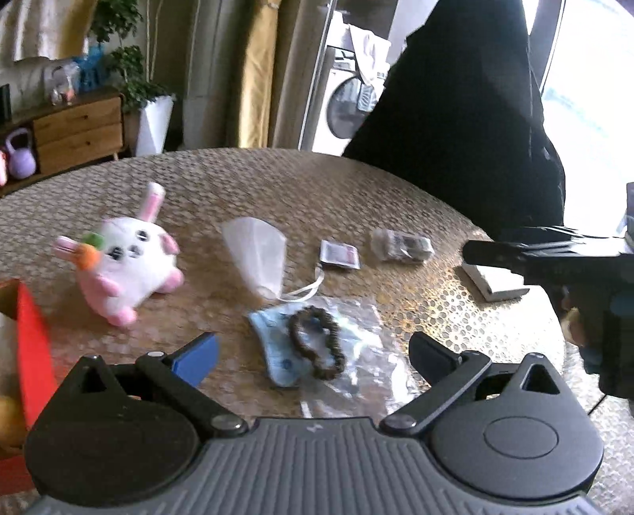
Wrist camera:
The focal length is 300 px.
Work out how far the table at column 317, row 190 is from the spot at pixel column 292, row 487.
Answer: ~53.2 centimeters.
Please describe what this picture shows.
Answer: A black gripper is in front of a round table holding a pink and white plush toy, a dark beaded loop on clear plastic and other small items, while a person in dark clothing stands behind it.
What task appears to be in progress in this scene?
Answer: The grippers appear to be positioned for handling or sorting the small items on the table.
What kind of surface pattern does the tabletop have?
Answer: The tabletop has a shiny, bumpy pattern of small repeated shapes.
Depth reading at the white box at column 495, row 283?
Answer: ~39.4 centimeters.
What's the depth of the light blue cloth at column 277, row 349 in this frame?
Answer: ~26.6 centimeters.
Say the depth of the white face mask at column 258, row 256.
Answer: ~33.3 centimeters.
